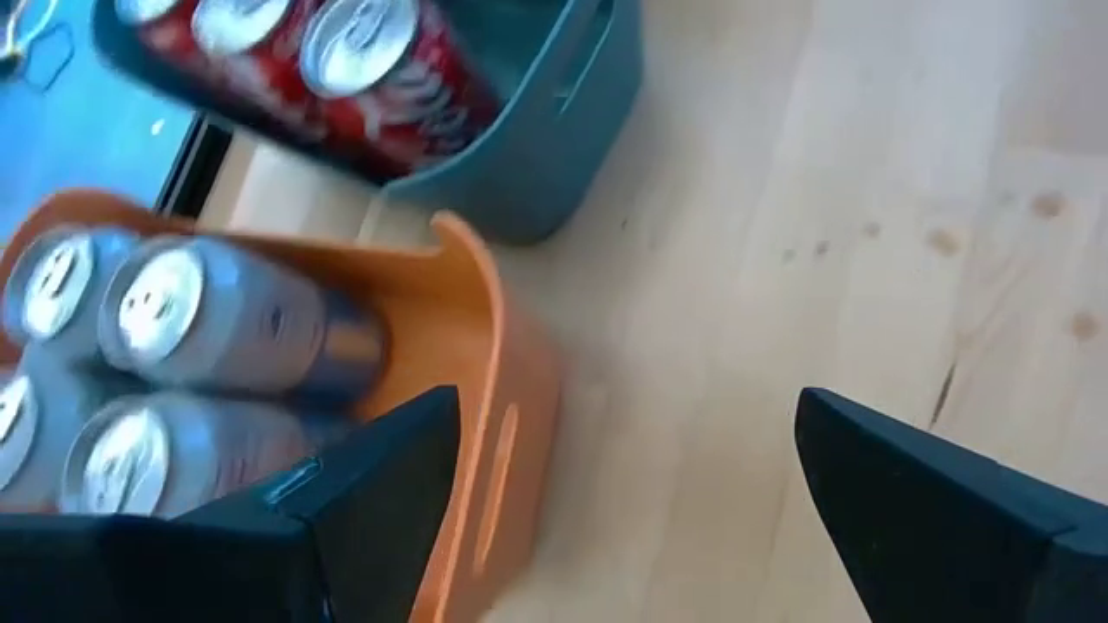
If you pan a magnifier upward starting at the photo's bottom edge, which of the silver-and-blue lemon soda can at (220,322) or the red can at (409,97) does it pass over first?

the silver-and-blue lemon soda can

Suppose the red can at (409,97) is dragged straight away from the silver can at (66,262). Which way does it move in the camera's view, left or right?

right

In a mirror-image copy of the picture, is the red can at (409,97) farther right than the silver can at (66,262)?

no

